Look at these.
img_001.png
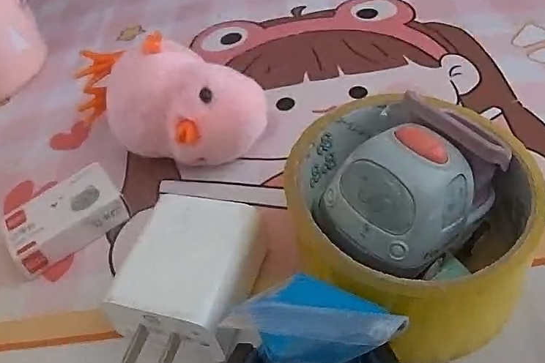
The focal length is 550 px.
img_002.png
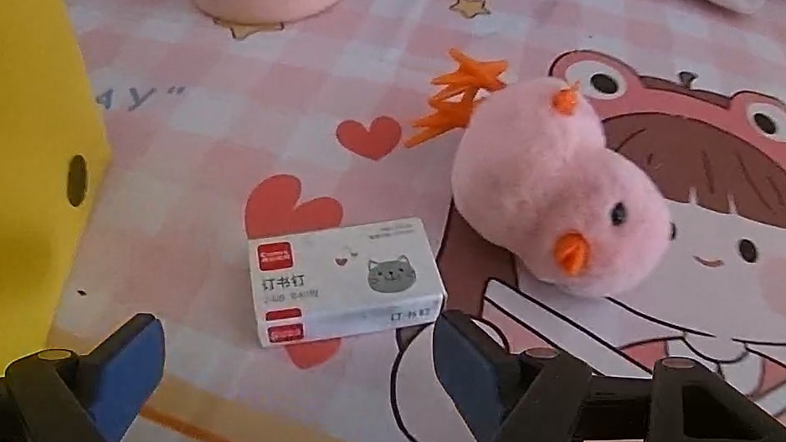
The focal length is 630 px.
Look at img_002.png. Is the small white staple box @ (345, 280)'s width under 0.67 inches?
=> Nope.
